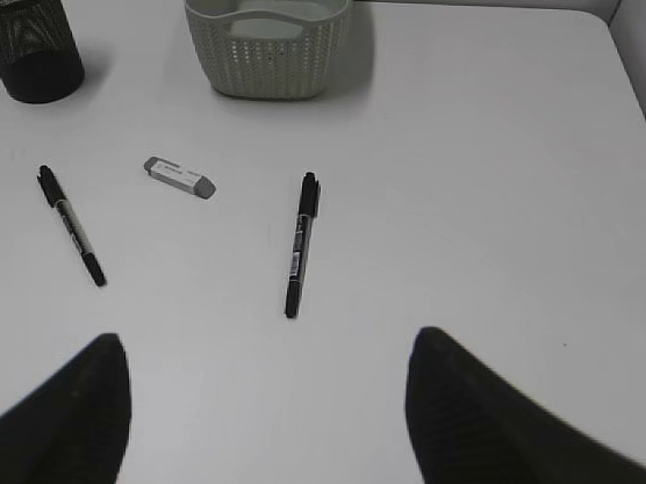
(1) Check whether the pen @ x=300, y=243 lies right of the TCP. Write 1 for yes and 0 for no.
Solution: 1
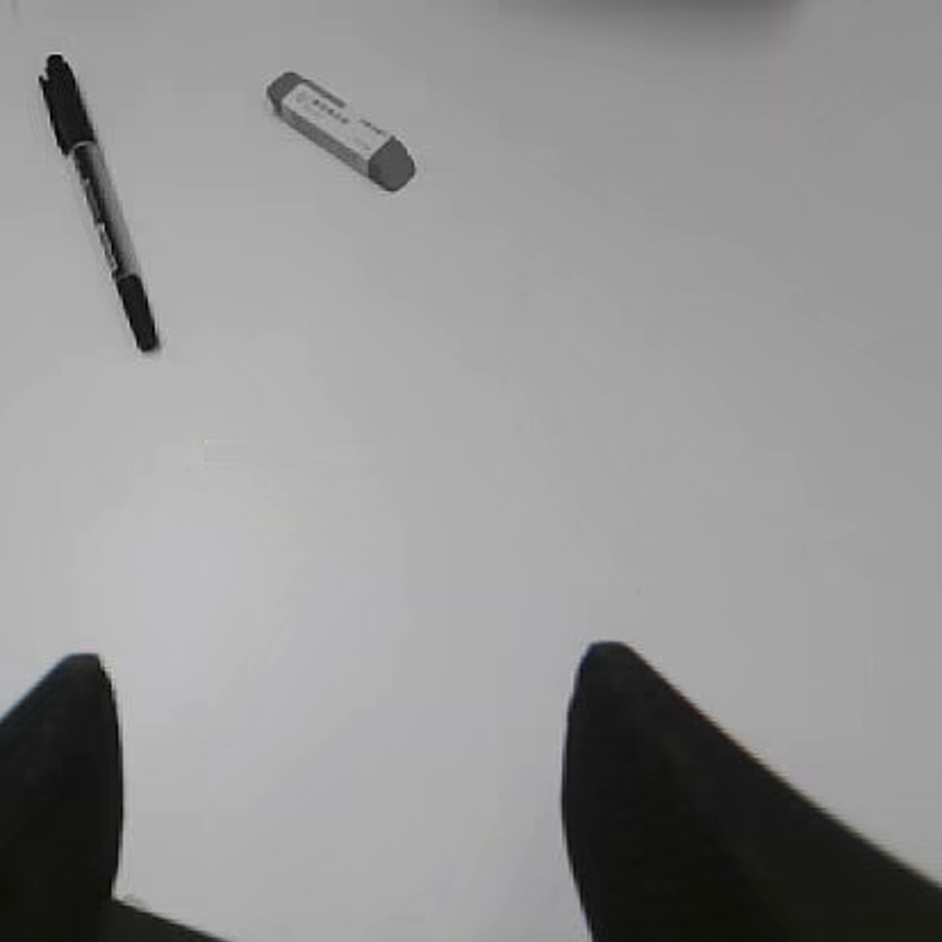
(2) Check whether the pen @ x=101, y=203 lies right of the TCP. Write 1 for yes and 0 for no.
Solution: 0
